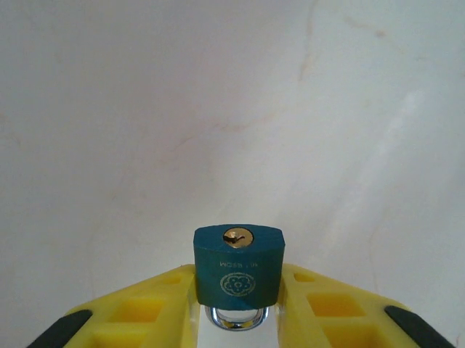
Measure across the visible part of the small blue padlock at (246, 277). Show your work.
Actual size ≈ 2.3 cm
Endpoints: (195, 277), (280, 277)
Apparent size = 280 - 195 = 85 px
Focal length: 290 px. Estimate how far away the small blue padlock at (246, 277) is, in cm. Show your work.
Depth = focal length · actual size / apparent size = 290 · 2.3 / 85 = 7.8 cm
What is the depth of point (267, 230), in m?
0.080
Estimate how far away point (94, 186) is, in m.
0.140
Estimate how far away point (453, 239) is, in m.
0.149
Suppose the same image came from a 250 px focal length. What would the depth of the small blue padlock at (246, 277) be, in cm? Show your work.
Depth = focal length · actual size / apparent size = 250 · 2.3 / 85 = 6.8 cm
